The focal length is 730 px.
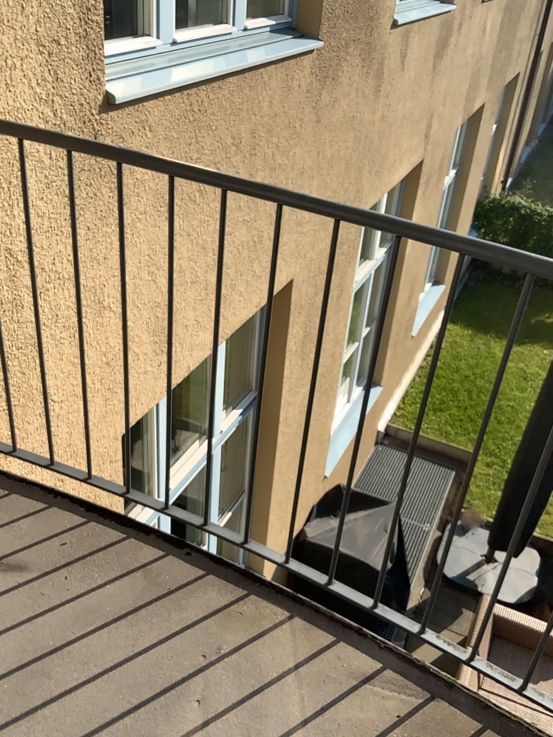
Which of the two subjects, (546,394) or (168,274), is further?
(168,274)

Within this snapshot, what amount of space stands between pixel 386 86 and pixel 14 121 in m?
3.45

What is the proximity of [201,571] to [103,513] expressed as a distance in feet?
1.12

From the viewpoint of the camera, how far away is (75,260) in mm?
1815

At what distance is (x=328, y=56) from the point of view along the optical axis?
400 centimetres

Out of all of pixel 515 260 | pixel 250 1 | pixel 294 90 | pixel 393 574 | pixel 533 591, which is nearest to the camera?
pixel 515 260

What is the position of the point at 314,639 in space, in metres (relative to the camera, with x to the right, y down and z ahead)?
(0.09, 0.66, 1.76)

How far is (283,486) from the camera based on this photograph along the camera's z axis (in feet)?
5.87

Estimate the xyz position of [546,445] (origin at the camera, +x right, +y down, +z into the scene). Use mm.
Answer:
(520, 147, 1393)

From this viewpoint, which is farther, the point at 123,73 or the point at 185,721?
the point at 123,73

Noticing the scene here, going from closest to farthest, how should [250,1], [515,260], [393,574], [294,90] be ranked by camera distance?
[515,260]
[393,574]
[250,1]
[294,90]

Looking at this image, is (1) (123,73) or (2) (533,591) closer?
(2) (533,591)

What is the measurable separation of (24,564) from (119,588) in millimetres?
265

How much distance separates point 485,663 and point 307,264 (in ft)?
10.0

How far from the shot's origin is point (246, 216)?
3.63 meters

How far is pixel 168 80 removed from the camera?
2.61 metres

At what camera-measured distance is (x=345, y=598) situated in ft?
6.02

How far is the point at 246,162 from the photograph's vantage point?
338 cm

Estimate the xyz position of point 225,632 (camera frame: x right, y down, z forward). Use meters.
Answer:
(-0.12, 0.64, 1.76)

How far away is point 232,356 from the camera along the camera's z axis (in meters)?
4.93

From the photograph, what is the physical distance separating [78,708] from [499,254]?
127 cm

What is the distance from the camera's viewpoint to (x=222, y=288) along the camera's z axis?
12.2 feet

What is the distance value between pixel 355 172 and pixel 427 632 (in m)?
3.71
